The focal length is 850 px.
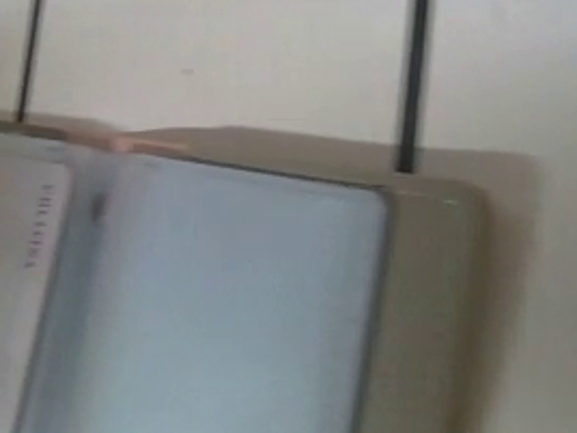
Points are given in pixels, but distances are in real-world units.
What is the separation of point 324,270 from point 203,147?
0.141ft

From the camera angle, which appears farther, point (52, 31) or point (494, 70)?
point (52, 31)

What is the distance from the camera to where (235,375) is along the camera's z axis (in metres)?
0.147

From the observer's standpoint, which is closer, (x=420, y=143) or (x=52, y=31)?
(x=420, y=143)

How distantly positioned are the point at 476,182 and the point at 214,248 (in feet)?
0.151

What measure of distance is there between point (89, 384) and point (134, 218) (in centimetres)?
3.4

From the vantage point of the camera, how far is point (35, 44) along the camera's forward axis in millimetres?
200

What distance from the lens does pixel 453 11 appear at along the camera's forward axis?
14.7cm

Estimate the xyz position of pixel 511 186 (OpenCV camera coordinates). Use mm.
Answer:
(34, -5, 138)

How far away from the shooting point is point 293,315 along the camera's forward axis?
143 mm

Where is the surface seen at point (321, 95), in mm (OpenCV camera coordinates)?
(6, -22, 157)

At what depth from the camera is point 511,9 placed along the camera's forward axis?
0.465 ft

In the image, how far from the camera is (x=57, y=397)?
167 millimetres

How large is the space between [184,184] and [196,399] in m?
0.039

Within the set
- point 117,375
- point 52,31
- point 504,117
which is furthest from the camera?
point 52,31

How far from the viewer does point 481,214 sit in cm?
13.9

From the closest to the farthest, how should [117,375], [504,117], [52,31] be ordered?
[504,117], [117,375], [52,31]

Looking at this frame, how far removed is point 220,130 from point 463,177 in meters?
0.050

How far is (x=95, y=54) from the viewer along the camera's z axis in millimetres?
189

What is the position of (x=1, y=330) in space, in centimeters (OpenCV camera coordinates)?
(-6.2, 2.5, 17.7)

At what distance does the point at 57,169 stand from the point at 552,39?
9.8 cm

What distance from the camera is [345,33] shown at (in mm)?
157

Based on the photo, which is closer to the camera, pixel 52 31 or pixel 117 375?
pixel 117 375
